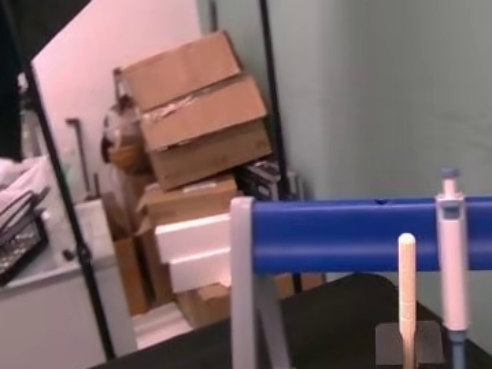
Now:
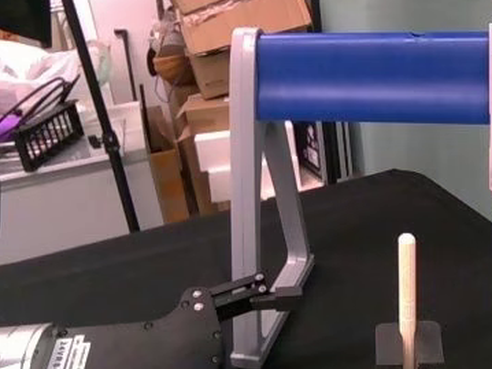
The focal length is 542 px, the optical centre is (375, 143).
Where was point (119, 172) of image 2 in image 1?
[91, 282]
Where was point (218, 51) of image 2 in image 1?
[177, 145]
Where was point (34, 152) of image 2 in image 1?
[3, 267]
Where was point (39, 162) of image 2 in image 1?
[8, 277]
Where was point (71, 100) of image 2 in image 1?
[39, 210]
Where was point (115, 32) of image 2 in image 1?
[67, 121]
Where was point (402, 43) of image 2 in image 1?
[369, 209]
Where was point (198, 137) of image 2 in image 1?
[158, 230]
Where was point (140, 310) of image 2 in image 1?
out of view
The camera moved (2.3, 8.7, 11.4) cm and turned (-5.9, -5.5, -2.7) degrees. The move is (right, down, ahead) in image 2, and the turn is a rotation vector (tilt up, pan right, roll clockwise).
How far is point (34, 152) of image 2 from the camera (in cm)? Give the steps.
Same point in image 1: (3, 267)
Lens distortion: small
Without the rotation = (3, 267) rotated by (5.9, 5.5, 2.7) degrees = (76, 189)
Shift in x = 76 − 34 = 42 px
Pixels from centre = 76 − 375 = -299 px
Depth = (focal length × move right − pixels from centre × move ahead) / shift = (542 × 2.3 − (-299) × 11.4) / 42 = (1246.6 − (-3408.6)) / 42 = 4655.2 / 42 = 110.8 cm
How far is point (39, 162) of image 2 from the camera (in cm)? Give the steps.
Same point in image 1: (8, 277)
Lens distortion: small
Without the rotation = (8, 277) rotated by (5.9, 5.5, 2.7) degrees = (81, 198)
Shift in x = 81 − 39 = 42 px
Pixels from centre = 81 − 375 = -294 px
Depth = (focal length × move right − pixels from centre × move ahead) / shift = (542 × 2.3 − (-294) × 11.4) / 42 = (1246.6 − (-3351.6)) / 42 = 4598.2 / 42 = 109.5 cm
